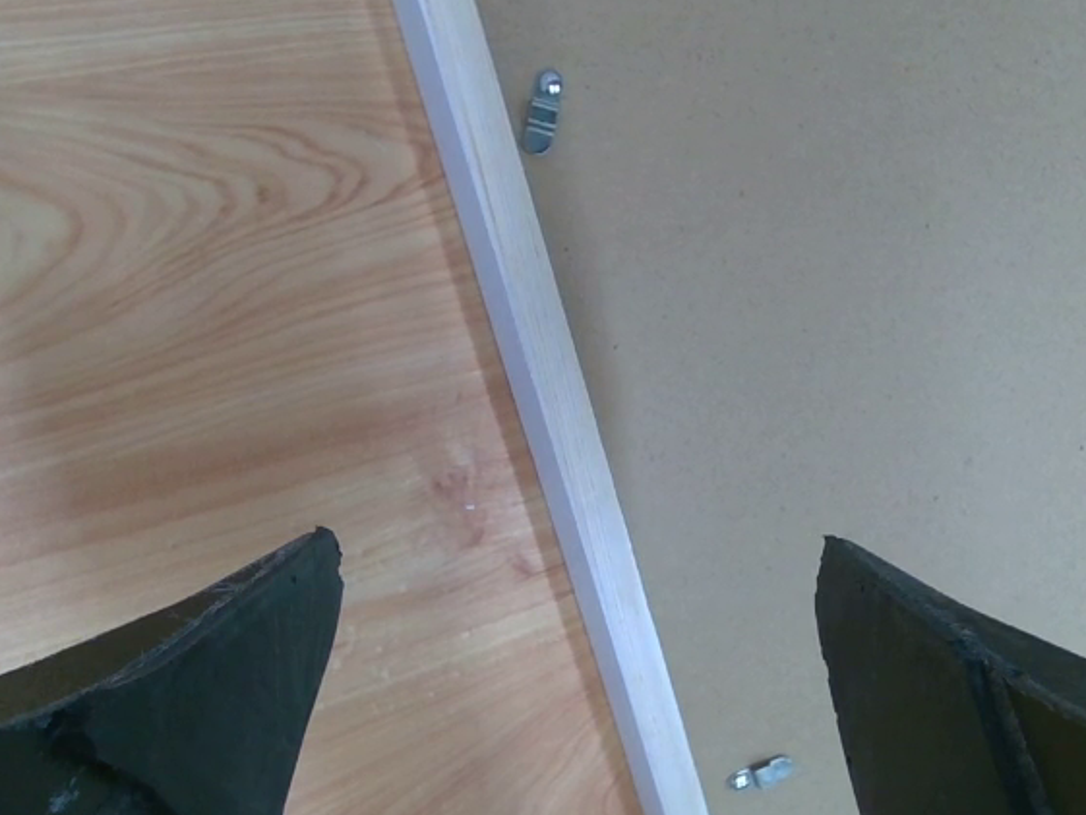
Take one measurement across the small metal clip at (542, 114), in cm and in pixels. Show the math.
Real span ≈ 2.4 cm
Opposite edges: (534, 154), (551, 71)
Span in the image = √((551 - 534)² + (154 - 71)²) = 85 px
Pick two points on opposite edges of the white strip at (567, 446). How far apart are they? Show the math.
Real span ≈ 2.0 cm
Opposite edges: (535, 456), (598, 437)
Span in the image = √((598 - 535)² + (456 - 437)²) = 66 px
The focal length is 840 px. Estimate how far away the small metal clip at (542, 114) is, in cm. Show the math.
Distance from the camera = focal length · real span / span in the image = 840 · 2.4 / 85 = 23.7 cm
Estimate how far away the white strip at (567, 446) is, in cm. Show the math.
Distance from the camera = focal length · real span / span in the image = 840 · 2.0 / 66 = 25.5 cm
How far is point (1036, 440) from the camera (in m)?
0.354
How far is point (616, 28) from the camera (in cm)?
25.1
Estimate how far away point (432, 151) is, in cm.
23.4
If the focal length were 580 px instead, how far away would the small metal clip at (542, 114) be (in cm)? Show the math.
Distance from the camera = focal length · real span / span in the image = 580 · 2.4 / 85 = 16.4 cm
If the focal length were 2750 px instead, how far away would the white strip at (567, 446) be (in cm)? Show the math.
Distance from the camera = focal length · real span / span in the image = 2750 · 2.0 / 66 = 83.3 cm
